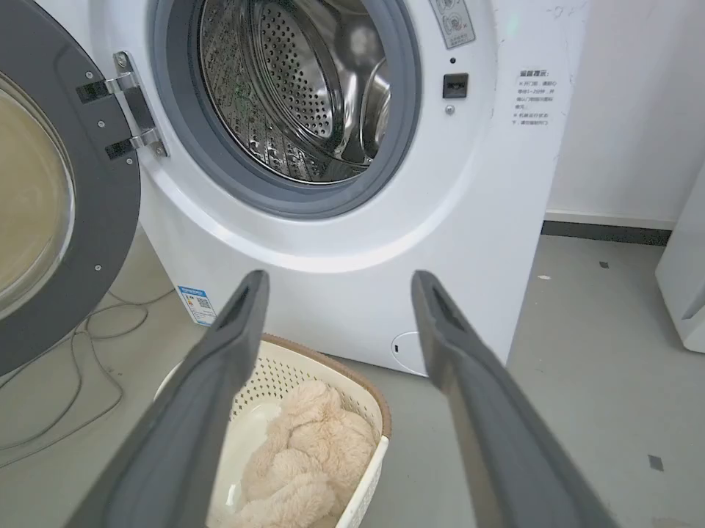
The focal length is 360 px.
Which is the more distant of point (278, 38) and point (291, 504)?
point (278, 38)

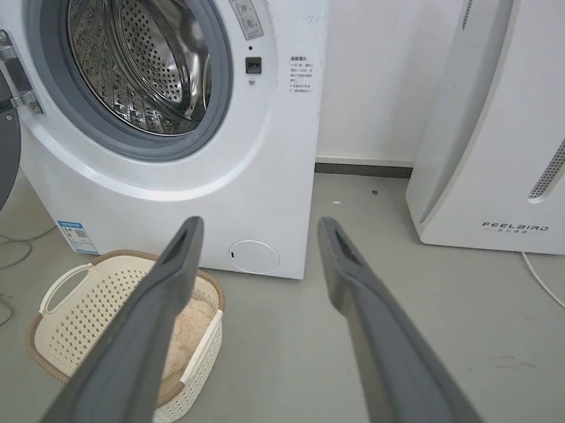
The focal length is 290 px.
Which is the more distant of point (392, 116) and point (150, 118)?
point (392, 116)

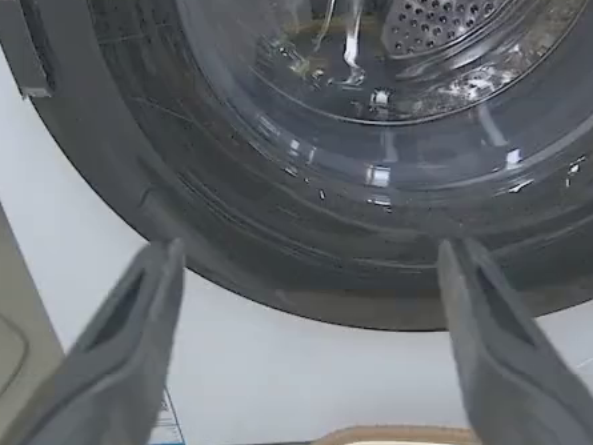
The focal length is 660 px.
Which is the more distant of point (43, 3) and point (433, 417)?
point (433, 417)

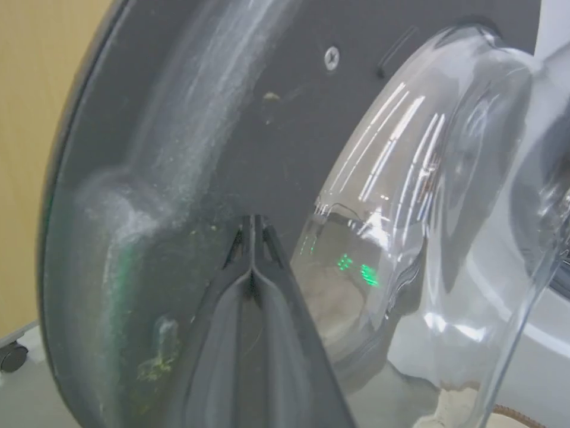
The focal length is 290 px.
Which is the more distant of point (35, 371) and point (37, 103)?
point (35, 371)

